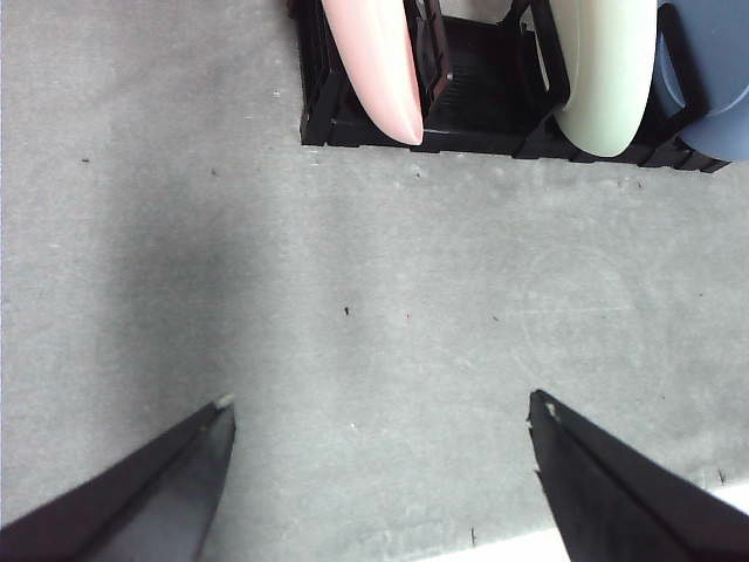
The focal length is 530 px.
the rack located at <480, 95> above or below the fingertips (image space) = Above
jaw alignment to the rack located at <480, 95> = Right 3.0 inches, then up 2.4 inches
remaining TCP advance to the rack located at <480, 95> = 13.4 inches
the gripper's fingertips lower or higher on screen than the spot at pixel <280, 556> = Higher
